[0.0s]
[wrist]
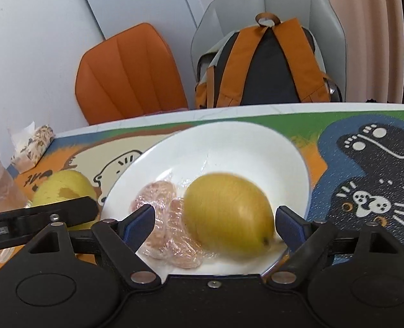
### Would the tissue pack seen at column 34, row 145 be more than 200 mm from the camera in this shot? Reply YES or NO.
YES.

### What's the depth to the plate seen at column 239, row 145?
263 mm.

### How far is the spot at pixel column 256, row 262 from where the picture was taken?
145 mm.

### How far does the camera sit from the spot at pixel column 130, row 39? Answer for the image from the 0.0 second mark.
899 mm.

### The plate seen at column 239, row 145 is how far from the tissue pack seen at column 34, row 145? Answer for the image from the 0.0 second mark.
567 mm.

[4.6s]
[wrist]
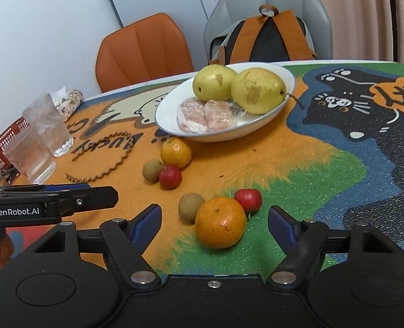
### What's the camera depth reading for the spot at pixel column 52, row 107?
420 mm.

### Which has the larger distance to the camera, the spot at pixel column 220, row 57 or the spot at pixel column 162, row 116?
The spot at pixel column 220, row 57.

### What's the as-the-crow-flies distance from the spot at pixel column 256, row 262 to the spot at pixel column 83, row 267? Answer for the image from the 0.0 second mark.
117 mm.

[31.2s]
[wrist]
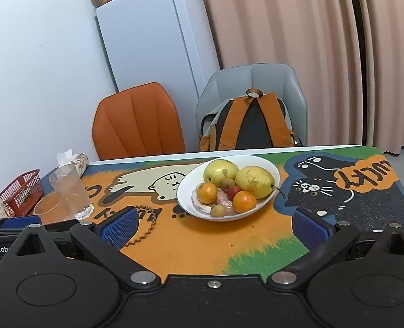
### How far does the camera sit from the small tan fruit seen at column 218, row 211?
414 mm.

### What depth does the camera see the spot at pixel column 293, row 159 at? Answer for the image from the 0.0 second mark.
203 mm.

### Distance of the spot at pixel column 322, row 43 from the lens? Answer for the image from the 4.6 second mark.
597 mm.

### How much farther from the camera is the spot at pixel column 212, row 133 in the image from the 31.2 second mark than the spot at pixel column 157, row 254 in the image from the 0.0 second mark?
715 mm.

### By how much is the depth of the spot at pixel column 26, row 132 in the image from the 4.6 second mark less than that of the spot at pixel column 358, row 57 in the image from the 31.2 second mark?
798 mm.

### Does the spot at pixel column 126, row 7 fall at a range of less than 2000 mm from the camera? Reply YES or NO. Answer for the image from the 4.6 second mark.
YES.

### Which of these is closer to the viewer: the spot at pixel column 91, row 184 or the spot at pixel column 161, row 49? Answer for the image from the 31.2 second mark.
The spot at pixel column 91, row 184.

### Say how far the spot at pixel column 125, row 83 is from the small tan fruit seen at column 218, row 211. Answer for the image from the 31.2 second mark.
1148 mm.

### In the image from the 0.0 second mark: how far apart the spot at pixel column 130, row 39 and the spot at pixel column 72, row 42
296 mm.

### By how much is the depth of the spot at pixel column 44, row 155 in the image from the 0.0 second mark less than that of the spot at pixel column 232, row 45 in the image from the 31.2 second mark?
912 mm.

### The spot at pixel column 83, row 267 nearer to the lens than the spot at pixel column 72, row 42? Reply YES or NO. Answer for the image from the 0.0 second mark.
YES.

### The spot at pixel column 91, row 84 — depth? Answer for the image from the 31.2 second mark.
1175 mm.

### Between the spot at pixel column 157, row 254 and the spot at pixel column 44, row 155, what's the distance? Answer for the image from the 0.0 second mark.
547 mm.

